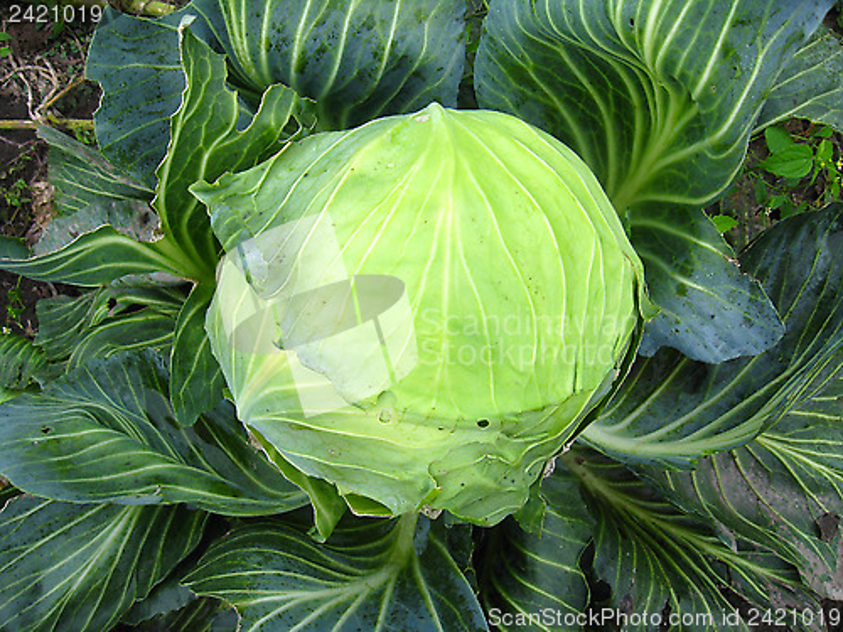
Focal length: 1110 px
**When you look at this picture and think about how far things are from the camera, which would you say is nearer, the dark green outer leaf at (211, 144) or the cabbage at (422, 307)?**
cabbage

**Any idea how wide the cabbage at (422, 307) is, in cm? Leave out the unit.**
21.8

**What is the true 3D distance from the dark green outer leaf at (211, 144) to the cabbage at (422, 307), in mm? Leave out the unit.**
174

